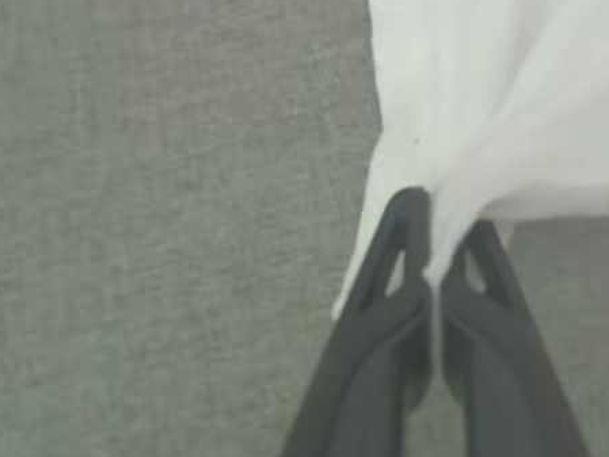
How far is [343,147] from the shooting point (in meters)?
0.164

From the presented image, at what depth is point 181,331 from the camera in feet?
0.533

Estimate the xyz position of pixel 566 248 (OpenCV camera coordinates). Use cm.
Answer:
(6.1, 0.5, 14.8)

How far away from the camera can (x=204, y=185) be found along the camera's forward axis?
0.556 feet

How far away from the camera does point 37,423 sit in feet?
0.540

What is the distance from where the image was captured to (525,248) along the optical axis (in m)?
0.150

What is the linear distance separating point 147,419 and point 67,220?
5.1 cm

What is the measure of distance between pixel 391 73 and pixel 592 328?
74 millimetres

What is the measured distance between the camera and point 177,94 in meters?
0.177

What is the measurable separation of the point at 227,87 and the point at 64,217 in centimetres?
4.9

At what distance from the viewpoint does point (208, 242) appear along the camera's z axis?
0.544ft

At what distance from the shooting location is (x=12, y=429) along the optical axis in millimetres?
166

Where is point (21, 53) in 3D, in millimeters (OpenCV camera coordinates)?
(-73, -47, 191)

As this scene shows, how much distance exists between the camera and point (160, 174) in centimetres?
17.3

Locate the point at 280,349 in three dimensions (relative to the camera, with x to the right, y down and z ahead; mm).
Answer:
(-5, 27, 157)

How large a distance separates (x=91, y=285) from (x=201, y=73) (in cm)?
5.7

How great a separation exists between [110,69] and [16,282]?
0.057m
